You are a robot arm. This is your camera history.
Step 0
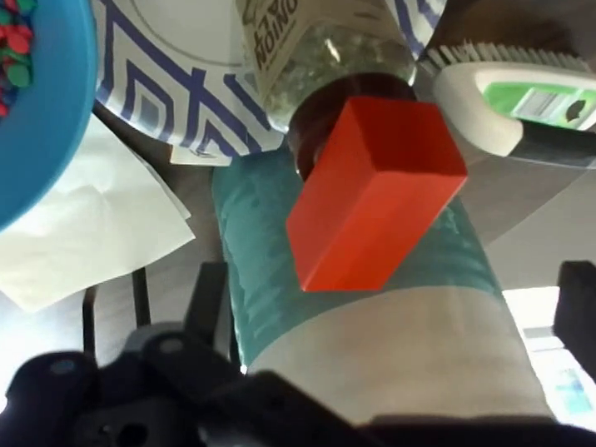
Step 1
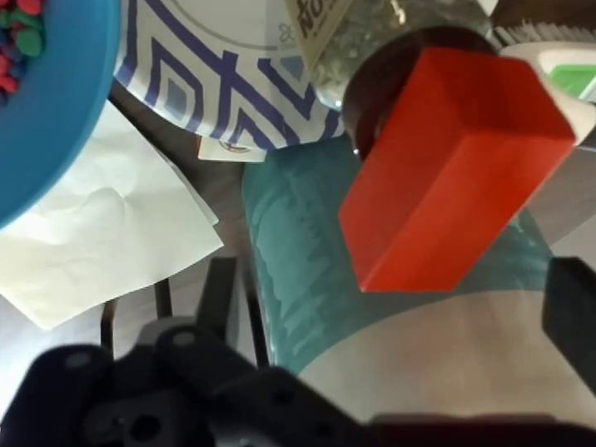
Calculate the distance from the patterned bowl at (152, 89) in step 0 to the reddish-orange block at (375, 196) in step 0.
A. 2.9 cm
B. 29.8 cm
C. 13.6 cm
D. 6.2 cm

C

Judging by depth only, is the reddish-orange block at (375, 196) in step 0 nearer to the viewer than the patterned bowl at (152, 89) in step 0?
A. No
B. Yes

B

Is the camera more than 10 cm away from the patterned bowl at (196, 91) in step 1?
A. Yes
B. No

A

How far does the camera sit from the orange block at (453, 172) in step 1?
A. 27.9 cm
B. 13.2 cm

B

